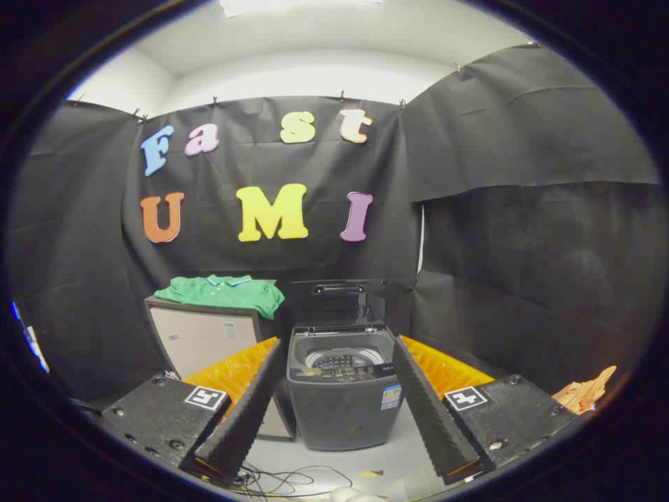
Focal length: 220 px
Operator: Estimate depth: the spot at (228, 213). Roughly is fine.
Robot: Somewhere near 1052 millimetres.
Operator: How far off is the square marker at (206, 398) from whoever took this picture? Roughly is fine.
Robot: About 62 millimetres.
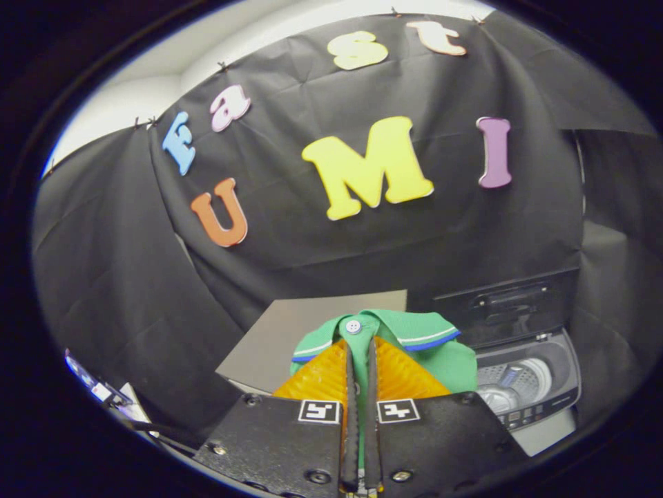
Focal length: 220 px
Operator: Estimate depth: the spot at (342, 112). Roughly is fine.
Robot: Somewhere near 570 millimetres.
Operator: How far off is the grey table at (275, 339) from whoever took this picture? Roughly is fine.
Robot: About 443 millimetres.
